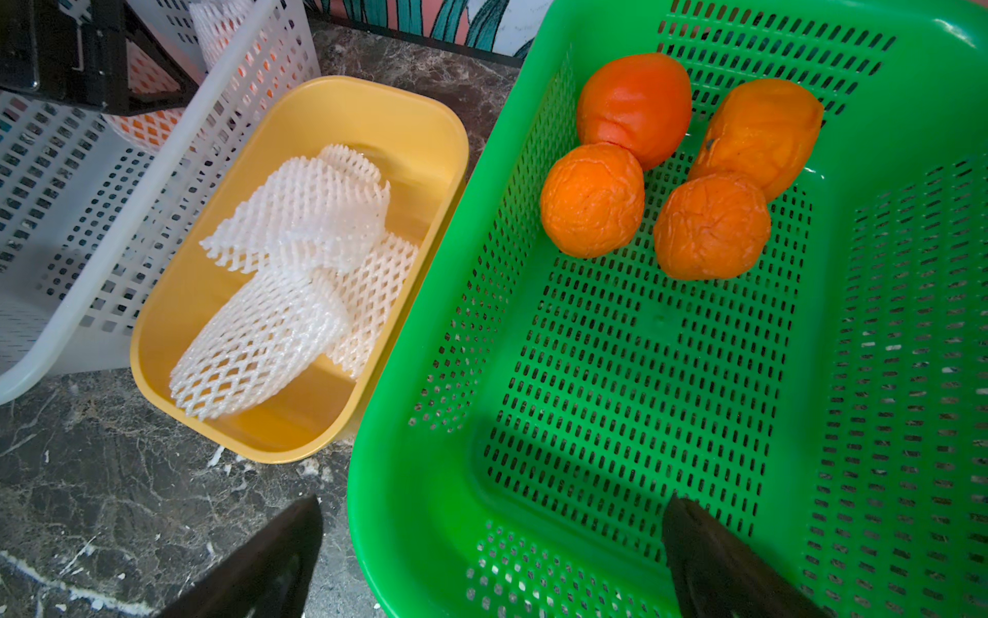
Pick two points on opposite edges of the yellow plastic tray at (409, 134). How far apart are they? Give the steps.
Real size ≈ 24.3 cm
Opposite edges: (217, 442), (375, 83)
Apparent size = √((375 - 217)² + (442 - 83)²) = 392 px
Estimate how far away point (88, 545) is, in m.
0.25
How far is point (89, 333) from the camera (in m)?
0.20
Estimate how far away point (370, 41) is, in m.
0.36
